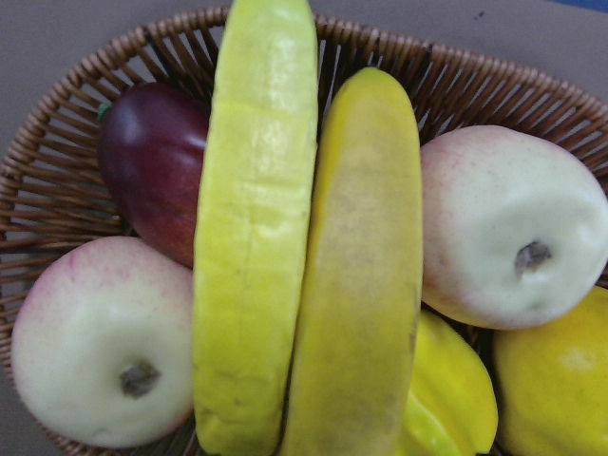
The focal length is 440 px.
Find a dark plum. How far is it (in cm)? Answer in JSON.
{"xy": [153, 133], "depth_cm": 15.8}
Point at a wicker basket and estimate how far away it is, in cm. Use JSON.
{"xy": [58, 206], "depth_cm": 19.4}
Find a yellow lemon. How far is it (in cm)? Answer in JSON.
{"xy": [552, 365], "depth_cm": 17.1}
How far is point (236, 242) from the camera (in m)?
0.13
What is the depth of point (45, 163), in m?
0.18
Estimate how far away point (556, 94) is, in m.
0.17
